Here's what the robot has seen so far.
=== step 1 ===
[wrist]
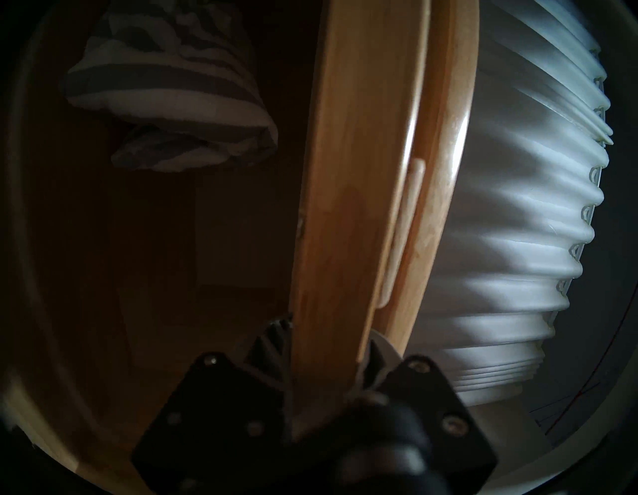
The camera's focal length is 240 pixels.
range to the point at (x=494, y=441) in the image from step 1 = 123.0 centimeters
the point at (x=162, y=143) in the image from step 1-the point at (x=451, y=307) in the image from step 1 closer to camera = The point at (x=162, y=143) in the image from step 1
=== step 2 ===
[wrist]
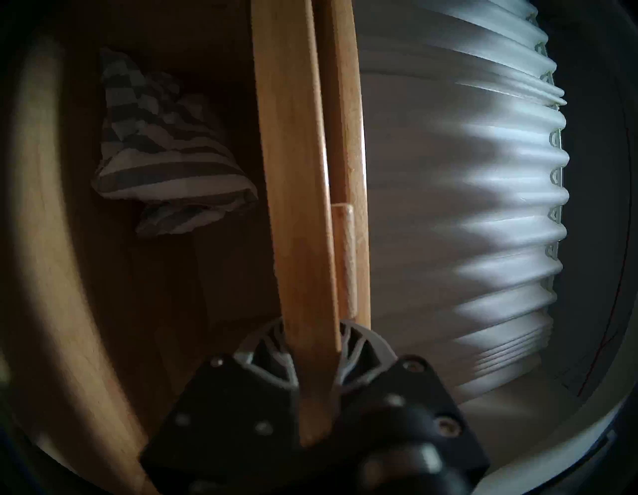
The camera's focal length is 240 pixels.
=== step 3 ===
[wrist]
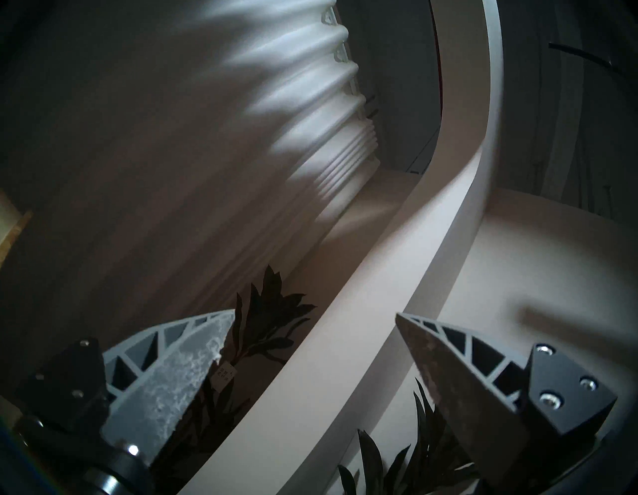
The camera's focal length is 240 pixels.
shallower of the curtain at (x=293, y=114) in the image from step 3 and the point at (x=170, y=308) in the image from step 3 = The point at (x=170, y=308) in the image from step 3
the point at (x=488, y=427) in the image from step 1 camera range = 132.8 centimeters
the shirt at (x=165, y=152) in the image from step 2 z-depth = 17.6 centimeters
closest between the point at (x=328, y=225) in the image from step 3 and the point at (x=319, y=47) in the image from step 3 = The point at (x=319, y=47) in the image from step 3
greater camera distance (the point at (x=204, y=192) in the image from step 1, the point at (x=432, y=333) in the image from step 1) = The point at (x=432, y=333) in the image from step 1
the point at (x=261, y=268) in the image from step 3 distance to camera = 137.2 centimeters
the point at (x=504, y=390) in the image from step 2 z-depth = 144.5 centimeters
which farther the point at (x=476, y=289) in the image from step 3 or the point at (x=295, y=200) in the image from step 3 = The point at (x=295, y=200) in the image from step 3
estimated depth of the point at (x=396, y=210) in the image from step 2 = 107.3 centimeters
